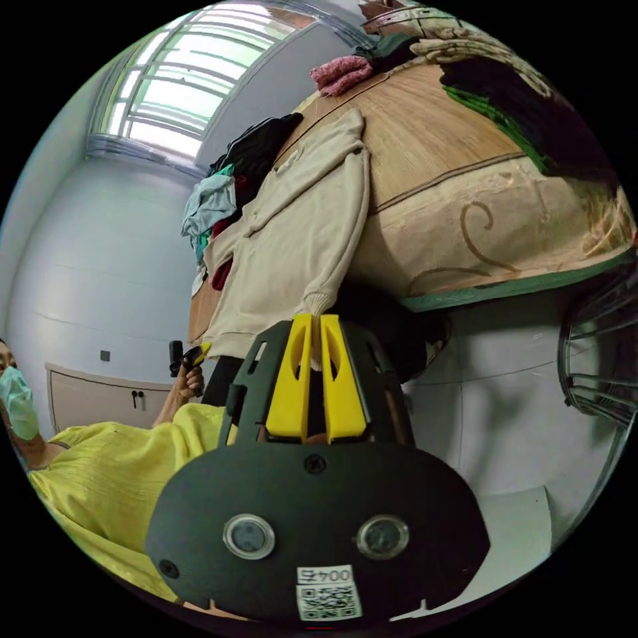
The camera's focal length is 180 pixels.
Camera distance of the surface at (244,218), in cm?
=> 79.9cm
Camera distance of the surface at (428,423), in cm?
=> 68.9cm
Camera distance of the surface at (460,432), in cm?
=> 57.1cm
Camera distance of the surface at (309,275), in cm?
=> 39.2cm
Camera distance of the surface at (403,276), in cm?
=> 33.2cm
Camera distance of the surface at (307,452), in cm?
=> 5.0cm
